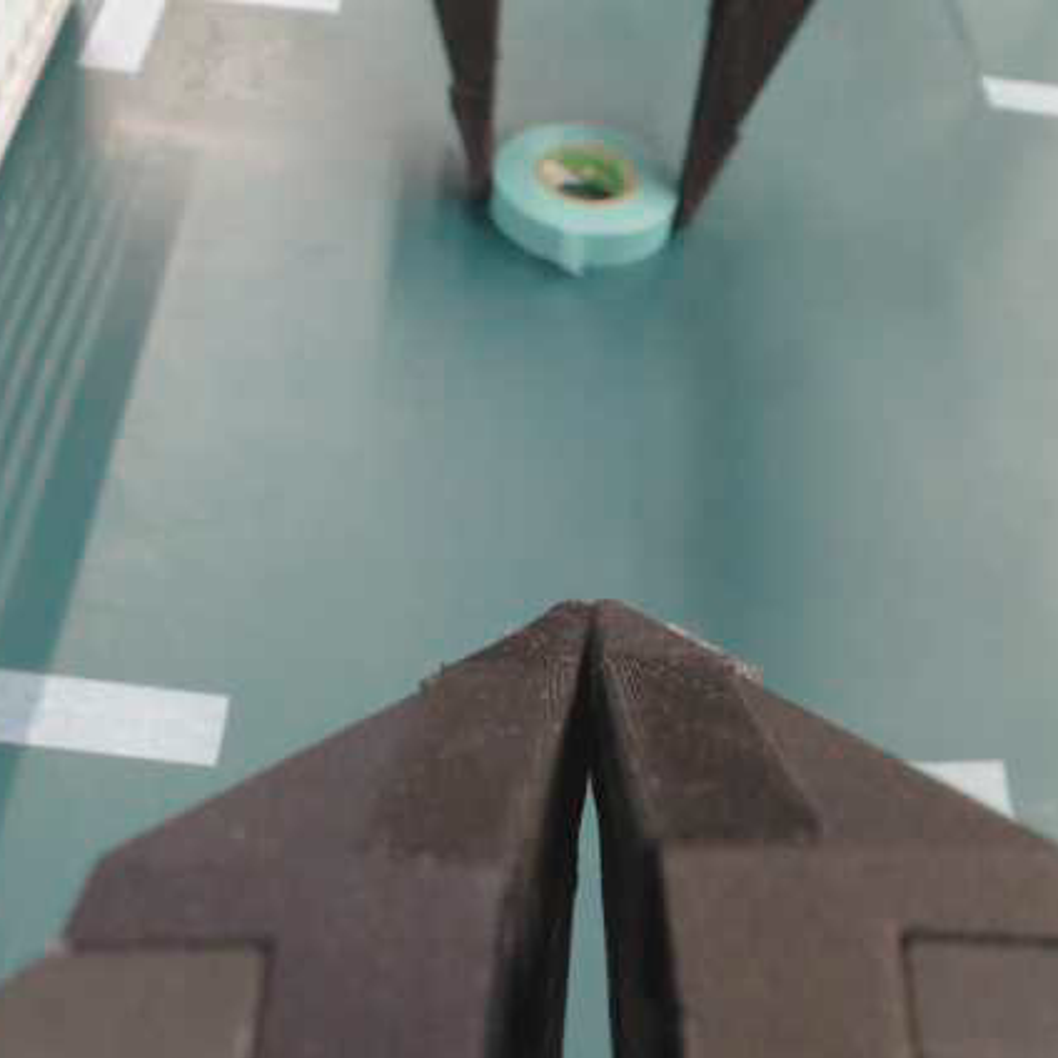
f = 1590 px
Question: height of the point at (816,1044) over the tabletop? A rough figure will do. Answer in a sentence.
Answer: It's 220 mm up.

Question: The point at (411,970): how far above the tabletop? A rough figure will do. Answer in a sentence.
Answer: Its height is 217 mm.

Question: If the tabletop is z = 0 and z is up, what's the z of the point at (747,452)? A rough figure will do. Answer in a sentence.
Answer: It's 0 mm up.

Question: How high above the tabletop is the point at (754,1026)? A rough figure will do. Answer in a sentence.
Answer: Its height is 219 mm.

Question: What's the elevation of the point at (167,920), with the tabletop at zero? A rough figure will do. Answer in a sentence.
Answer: It's 215 mm up.

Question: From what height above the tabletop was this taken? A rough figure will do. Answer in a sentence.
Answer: It's 273 mm up.

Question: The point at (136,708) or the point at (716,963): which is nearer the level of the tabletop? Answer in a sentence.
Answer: It's the point at (136,708).

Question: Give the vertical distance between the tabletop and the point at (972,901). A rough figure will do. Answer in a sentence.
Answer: Its height is 219 mm.

